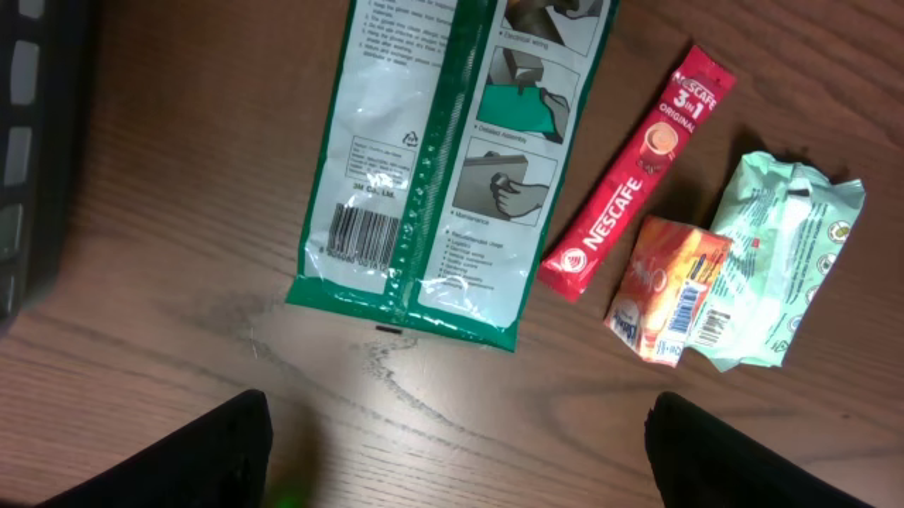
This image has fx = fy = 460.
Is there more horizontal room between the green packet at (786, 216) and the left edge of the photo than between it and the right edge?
yes
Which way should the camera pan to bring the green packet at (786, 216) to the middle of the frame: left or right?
right
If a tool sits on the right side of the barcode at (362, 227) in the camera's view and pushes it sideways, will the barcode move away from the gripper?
yes
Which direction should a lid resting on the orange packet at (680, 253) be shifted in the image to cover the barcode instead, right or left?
left
